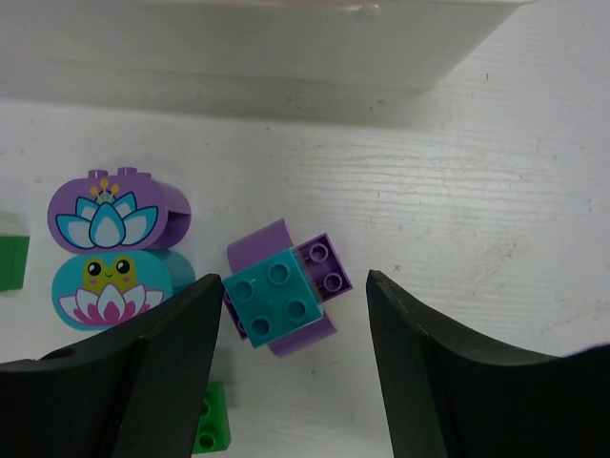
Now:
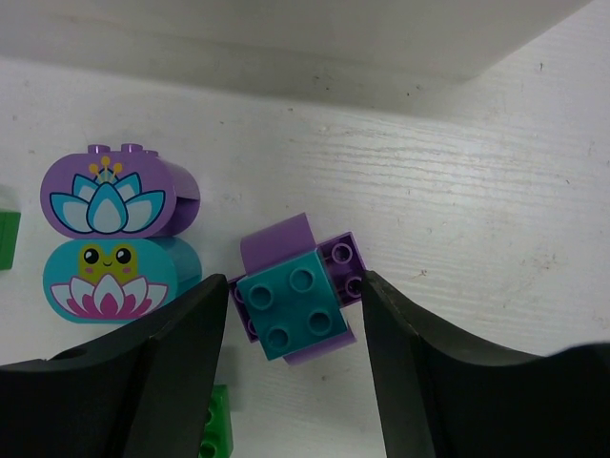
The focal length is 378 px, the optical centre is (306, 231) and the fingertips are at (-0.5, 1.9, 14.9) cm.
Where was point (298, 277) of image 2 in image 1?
[275, 271]
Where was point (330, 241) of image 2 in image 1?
[308, 243]
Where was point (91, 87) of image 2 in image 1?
[90, 120]
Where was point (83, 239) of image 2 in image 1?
[86, 254]
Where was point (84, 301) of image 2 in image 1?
[89, 310]
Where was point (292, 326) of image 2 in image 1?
[272, 315]
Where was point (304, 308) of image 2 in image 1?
[282, 299]
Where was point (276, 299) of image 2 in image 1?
[257, 291]
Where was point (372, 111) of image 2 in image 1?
[340, 125]
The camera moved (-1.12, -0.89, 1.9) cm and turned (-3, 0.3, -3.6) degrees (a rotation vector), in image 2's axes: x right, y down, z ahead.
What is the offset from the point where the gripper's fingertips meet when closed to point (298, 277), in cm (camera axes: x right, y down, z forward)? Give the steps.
Match in image 1: (275, 271)
Lens distortion: small
Without the rotation = (275, 271) rotated by (3, -0.3, 3.6) degrees = (271, 249)
Parallax in y = 249 - 277 = -28 px
Pixels from centre = 249 - 231 = 18 px
Depth = (focal length * move down - pixels from centre * move ahead) / parallax = (378 * (-0.89) - 18 * 1.9) / (-28) = (-336.42 - 34.2) / (-28) = -370.62 / (-28) = 13.2 cm
Right of the camera = (x - centre x) * depth / focal length = (298 - 306) * 13.2 / 378 = -0.3 cm
Down from the camera = (y - centre y) * depth / focal length = (277 - 231) * 13.2 / 378 = 1.6 cm
Offset = (right, down, depth) - fingertips = (-0.3, 1.6, 13.2) - (-0.5, 1.9, 14.9) = (0.2, -0.3, -1.7) cm
Between the fingers? maybe
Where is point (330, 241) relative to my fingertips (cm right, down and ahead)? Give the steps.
Match in image 1: (308, 243)
Lens distortion: small
Without the rotation = (308, 243) rotated by (3, -0.3, 3.6) degrees = (306, 223)
Parallax in x = 306 - 330 = -24 px
Pixels from centre = 306 - 306 = 0 px
Depth = (focal length * move right - pixels from centre * move ahead) / parallax = (378 * (-1.12) - 0 * 1.9) / (-24) = (-423.36 - 0) / (-24) = -423.36 / (-24) = 17.6 cm
Right of the camera = (x - centre x) * depth / focal length = (330 - 306) * 17.6 / 378 = 1.1 cm
Down from the camera = (y - centre y) * depth / focal length = (241 - 231) * 17.6 / 378 = 0.5 cm
Offset = (right, down, depth) - fingertips = (1.1, 0.5, 17.6) - (-0.5, 1.9, 14.9) = (1.6, -1.4, 2.7) cm
Between the fingers? no
